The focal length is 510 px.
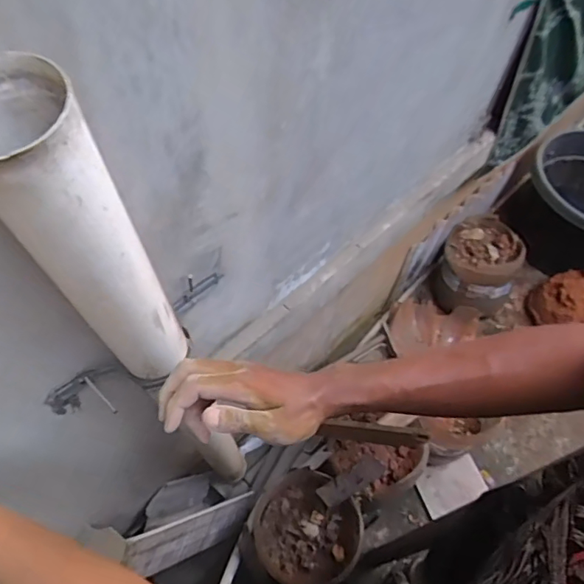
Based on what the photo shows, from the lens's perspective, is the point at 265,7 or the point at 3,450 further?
the point at 3,450

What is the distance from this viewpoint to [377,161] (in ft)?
2.980

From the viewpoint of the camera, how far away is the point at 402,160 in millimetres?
1003

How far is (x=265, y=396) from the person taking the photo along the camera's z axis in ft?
1.381

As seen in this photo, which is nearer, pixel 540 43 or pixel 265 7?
pixel 265 7

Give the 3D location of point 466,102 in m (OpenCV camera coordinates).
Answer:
(0.352, -0.382, 1.036)

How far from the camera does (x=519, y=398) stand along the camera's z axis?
457mm

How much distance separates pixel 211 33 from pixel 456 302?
1506 mm

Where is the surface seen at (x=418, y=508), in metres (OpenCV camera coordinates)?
(0.359, 0.614, 1.455)

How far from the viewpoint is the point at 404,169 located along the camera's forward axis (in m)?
1.041

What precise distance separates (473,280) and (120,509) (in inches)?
47.40

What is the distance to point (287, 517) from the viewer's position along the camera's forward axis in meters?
1.231

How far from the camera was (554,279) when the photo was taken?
1751 millimetres

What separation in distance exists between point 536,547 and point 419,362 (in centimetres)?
16.8

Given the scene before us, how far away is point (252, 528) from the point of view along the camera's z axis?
117.7cm

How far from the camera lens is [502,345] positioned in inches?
17.65

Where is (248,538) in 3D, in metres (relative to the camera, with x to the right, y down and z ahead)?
(-0.098, 0.563, 1.171)

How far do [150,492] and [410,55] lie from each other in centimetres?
102.8

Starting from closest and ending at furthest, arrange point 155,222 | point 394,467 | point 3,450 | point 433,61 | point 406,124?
1. point 155,222
2. point 3,450
3. point 433,61
4. point 406,124
5. point 394,467

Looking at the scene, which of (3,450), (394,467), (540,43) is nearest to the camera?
(3,450)

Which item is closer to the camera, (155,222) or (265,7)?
(265,7)

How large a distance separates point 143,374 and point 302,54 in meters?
0.382

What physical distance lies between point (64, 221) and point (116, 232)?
0.151 ft
